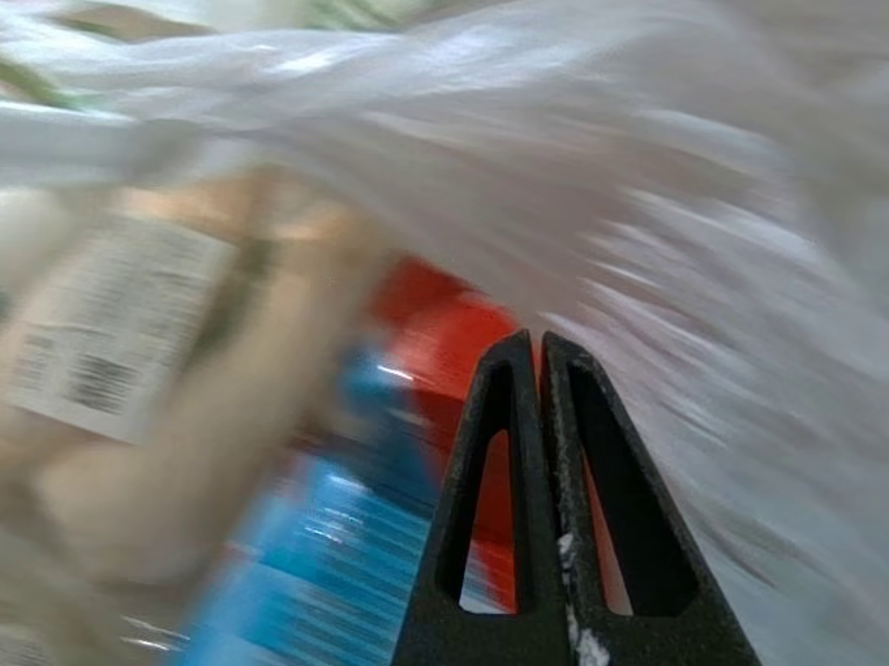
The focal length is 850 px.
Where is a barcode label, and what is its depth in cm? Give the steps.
Position in the image: (175, 344)
Opposite edges: (68, 422), (157, 221)
Size in pixels = sqrt((157 - 68)^2 + (422 - 221)^2) = 220 px
Physical size ≈ 6.1 cm
Depth = focal length * physical size / size in pixels = 850 * 6.1 / 220 = 23.6 cm
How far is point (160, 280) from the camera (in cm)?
23.0
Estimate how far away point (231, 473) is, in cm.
21.6
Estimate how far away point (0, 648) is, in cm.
19.9
